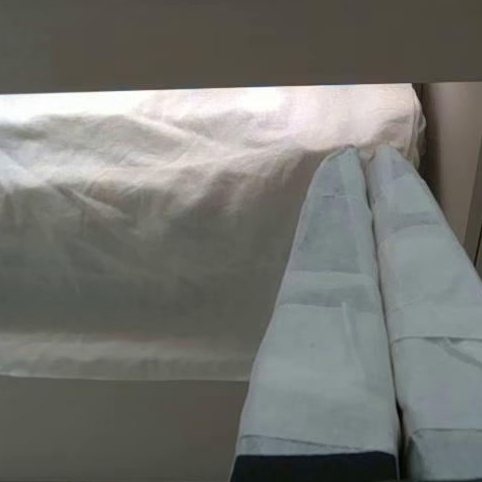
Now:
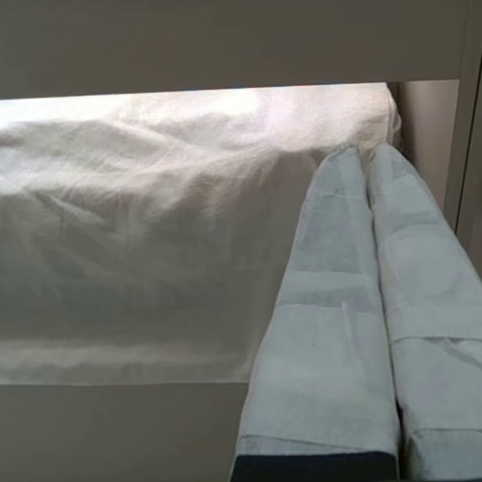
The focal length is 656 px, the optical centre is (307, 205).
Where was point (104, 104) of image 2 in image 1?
[128, 99]
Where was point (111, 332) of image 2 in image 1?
[130, 327]
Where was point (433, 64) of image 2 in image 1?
[464, 66]
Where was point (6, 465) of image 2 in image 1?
[22, 456]
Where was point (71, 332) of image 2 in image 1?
[90, 326]
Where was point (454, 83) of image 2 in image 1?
out of view
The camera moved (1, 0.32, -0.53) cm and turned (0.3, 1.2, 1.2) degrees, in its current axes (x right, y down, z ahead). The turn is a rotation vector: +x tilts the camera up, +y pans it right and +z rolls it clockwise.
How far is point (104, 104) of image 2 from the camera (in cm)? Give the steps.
Match in image 1: (128, 99)
Lens distortion: small
Without the rotation = (128, 99) rotated by (-0.3, -1.2, -1.2) degrees = (111, 106)
Shift in x = 111 − 104 = 7 px, too small to triangulate
Depth ≈ 81.2 cm
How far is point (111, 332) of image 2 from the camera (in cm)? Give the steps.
Match in image 1: (130, 327)
Lens distortion: small
Without the rotation = (130, 327) rotated by (-0.3, -1.2, -1.2) degrees = (118, 335)
Shift in x = 118 − 111 = 7 px, too small to triangulate
Depth ≈ 81.7 cm
